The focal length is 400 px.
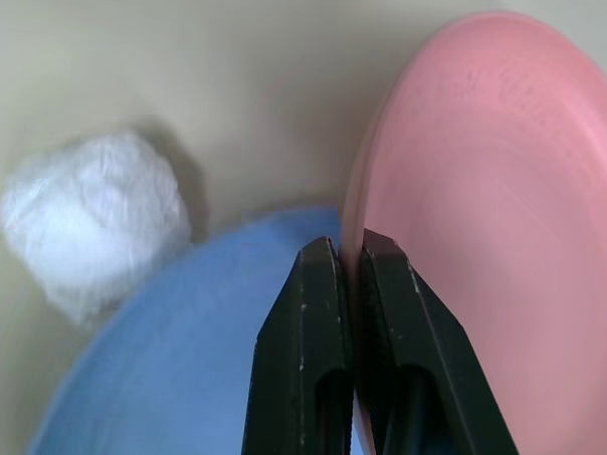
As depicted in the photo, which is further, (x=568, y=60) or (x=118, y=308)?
(x=568, y=60)

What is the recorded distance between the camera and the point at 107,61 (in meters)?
0.141

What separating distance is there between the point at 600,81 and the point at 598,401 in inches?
5.49

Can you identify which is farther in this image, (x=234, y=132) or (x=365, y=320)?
(x=234, y=132)

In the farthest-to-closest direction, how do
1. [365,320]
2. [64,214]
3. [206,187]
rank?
[206,187] → [64,214] → [365,320]

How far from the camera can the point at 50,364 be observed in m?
0.128

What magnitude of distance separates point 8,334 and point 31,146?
0.062 metres

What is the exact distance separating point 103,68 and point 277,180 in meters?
0.076

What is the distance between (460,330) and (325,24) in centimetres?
15.4

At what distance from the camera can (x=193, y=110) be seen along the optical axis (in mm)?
153

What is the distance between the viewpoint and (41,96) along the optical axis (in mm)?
132

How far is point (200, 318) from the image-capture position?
0.433 feet

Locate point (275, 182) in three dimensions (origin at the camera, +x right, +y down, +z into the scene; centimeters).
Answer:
(-1.1, -1.9, 16.4)

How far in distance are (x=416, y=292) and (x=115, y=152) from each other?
102 mm

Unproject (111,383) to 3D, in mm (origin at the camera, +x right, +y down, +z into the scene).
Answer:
(-60, 49, 122)

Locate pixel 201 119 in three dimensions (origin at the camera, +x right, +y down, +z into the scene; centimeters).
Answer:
(-4.0, -4.3, 15.4)

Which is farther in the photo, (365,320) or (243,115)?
(243,115)

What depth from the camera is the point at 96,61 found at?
0.140m

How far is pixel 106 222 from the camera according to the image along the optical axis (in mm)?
115

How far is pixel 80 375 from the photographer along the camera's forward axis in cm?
12.0

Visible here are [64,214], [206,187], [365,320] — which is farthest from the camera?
[206,187]

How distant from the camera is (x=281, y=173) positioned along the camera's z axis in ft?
0.541

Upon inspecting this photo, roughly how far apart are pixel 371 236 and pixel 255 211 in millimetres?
82
